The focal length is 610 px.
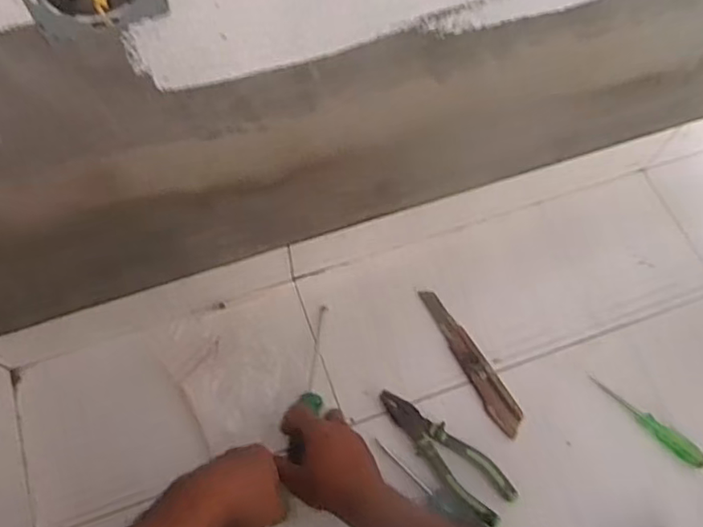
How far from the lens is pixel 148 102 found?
39.6cm

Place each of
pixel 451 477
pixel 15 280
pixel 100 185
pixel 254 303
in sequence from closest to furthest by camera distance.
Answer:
pixel 100 185
pixel 15 280
pixel 451 477
pixel 254 303

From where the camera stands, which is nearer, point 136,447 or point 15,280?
point 15,280

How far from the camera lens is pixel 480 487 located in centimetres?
69.0

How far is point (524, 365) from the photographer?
0.736m

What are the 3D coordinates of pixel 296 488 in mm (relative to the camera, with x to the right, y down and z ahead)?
(-56, 227, 616)

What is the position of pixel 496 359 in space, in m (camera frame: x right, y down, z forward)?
(0.172, 0.114, 0.741)

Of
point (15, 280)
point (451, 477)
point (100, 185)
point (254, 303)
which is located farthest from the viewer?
point (254, 303)

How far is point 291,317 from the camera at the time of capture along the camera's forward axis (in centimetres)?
74.2

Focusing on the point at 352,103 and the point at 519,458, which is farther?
the point at 519,458

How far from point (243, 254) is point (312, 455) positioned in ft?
0.735

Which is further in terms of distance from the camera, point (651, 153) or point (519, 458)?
point (651, 153)

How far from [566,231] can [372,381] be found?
0.329 m

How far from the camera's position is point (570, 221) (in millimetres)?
822

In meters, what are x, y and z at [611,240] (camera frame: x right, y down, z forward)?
(0.339, -0.031, 0.822)

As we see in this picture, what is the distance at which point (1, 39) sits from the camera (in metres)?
0.315

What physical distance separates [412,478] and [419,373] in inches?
4.69

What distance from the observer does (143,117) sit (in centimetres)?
40.8

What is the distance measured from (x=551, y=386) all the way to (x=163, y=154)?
1.717ft

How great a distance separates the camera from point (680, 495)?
0.704 metres

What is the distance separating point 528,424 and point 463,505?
0.397ft

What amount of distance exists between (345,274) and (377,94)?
33.1 centimetres

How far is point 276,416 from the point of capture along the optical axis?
69.1 centimetres
